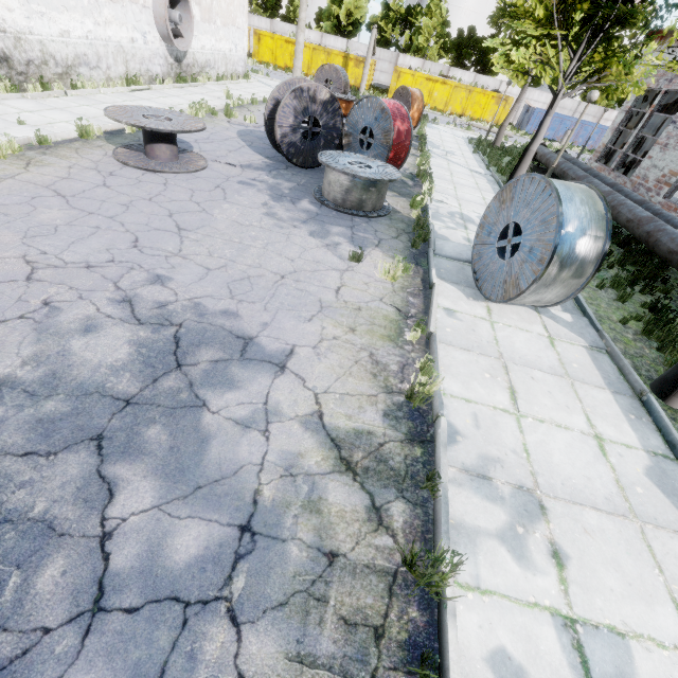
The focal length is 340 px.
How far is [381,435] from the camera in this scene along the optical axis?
3514 millimetres

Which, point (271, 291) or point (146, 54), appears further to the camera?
point (146, 54)

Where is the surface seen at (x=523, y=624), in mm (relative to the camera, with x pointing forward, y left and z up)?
(2510, -1369, -2114)

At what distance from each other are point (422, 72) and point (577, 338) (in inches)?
1507

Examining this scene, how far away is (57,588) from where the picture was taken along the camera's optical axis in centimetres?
215

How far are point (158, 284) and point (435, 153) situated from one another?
16144mm

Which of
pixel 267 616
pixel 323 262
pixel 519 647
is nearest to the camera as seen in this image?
pixel 267 616

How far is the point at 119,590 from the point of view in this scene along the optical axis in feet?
7.23

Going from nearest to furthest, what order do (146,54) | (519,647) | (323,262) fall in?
(519,647) < (323,262) < (146,54)

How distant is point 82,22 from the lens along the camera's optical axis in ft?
37.5

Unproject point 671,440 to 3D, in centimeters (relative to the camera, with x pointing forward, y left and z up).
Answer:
(425, -416, -127)

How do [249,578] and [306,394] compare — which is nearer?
[249,578]

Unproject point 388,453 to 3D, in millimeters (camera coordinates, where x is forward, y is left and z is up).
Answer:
(3369, -490, -1142)

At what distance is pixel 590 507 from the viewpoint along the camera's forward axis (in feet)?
11.0

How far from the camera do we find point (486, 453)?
3607 mm

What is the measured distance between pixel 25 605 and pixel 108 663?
2.10ft

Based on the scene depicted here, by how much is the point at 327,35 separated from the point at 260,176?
40830 mm

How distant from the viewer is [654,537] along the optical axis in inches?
128

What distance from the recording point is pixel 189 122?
8.02 metres

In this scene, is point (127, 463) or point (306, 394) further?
point (306, 394)

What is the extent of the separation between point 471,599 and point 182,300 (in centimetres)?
440

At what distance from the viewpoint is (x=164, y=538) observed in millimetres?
2465

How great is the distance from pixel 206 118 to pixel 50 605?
47.8 ft
